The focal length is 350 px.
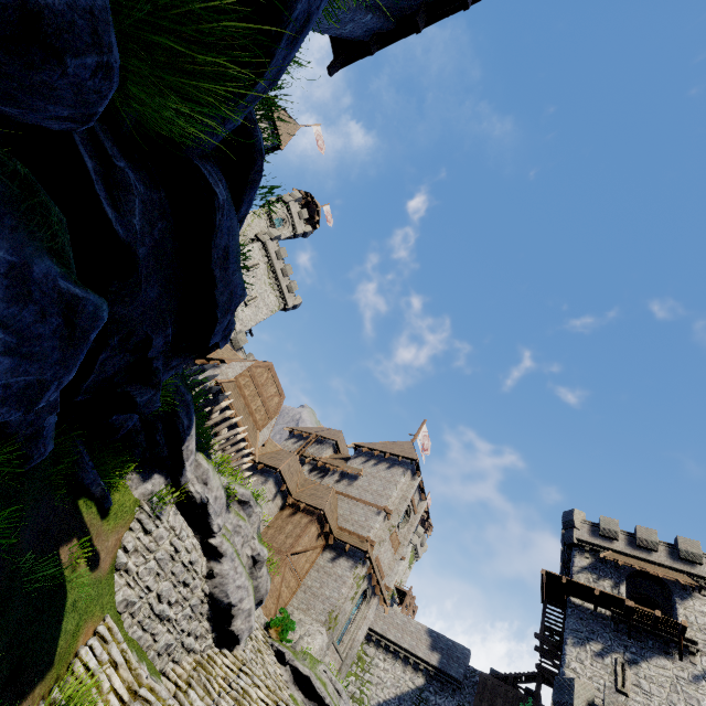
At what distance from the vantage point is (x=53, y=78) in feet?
6.06

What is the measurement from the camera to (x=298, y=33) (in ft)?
10.5

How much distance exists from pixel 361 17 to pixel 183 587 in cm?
1659

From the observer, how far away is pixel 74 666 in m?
6.73

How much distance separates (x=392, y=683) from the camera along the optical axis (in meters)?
31.4

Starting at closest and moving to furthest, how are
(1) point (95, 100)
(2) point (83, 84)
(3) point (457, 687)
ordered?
(2) point (83, 84) < (1) point (95, 100) < (3) point (457, 687)

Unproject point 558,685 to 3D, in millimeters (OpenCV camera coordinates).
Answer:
(11146, 18019, 19125)

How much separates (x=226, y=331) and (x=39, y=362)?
13.1 ft

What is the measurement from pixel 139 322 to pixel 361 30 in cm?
992

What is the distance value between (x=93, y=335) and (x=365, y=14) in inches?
413

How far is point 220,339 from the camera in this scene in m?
5.70

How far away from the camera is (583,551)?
2989 centimetres

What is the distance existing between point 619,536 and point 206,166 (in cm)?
3941

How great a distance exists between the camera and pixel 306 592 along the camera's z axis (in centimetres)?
2366

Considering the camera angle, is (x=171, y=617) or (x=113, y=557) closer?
(x=113, y=557)

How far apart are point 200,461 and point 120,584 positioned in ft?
11.5

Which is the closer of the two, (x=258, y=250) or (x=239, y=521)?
(x=239, y=521)

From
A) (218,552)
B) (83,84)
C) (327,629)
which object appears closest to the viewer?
(83,84)

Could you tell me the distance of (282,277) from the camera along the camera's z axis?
51.4 metres

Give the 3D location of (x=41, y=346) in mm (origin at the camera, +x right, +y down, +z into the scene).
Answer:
(-1565, -30, 1772)

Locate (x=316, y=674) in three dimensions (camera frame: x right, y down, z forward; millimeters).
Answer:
(-1997, 17379, 19078)

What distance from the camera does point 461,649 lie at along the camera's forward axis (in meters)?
31.9

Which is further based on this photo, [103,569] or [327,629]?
[327,629]
